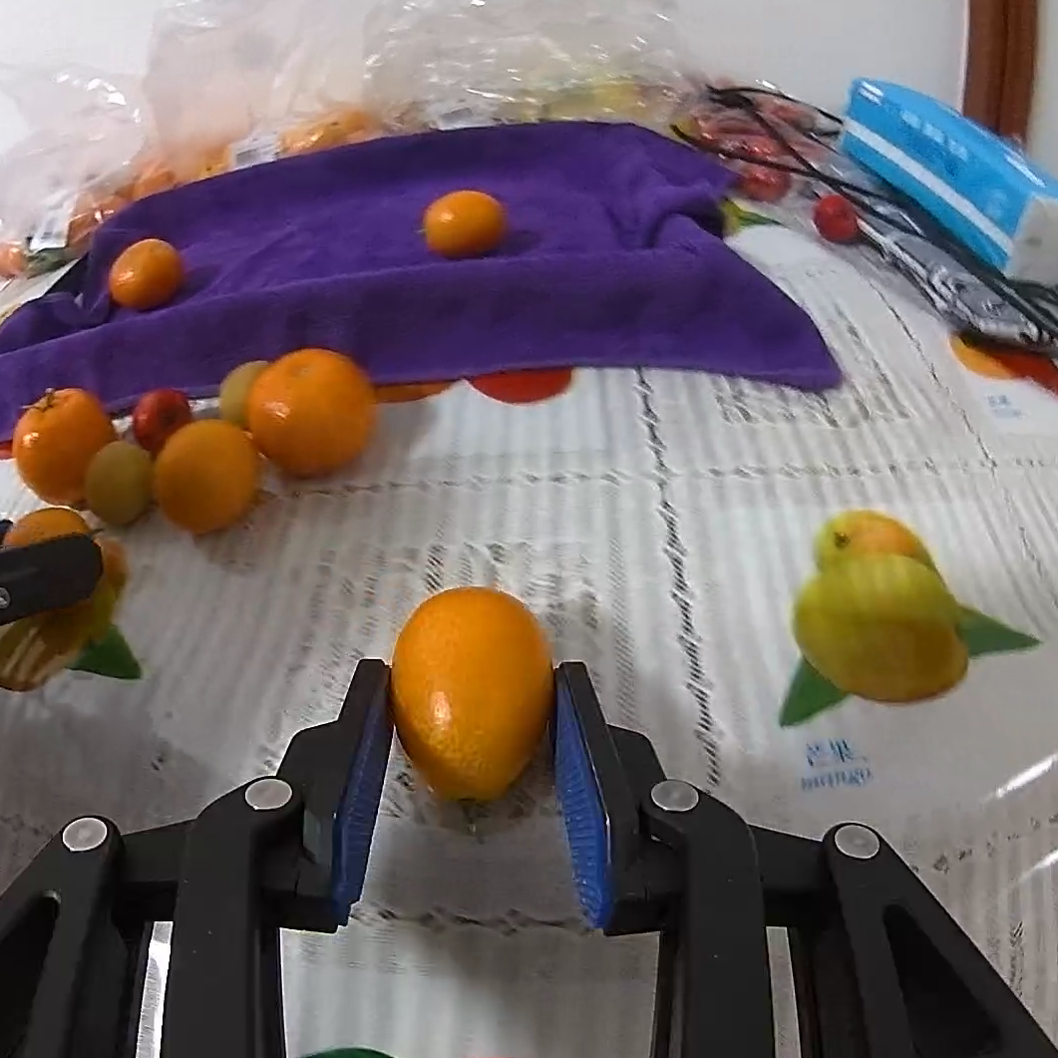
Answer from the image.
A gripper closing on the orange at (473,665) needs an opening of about 3 cm.
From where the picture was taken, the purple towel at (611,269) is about 18 cm away.
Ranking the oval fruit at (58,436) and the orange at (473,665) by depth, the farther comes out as the oval fruit.
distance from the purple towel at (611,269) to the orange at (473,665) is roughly 14 cm
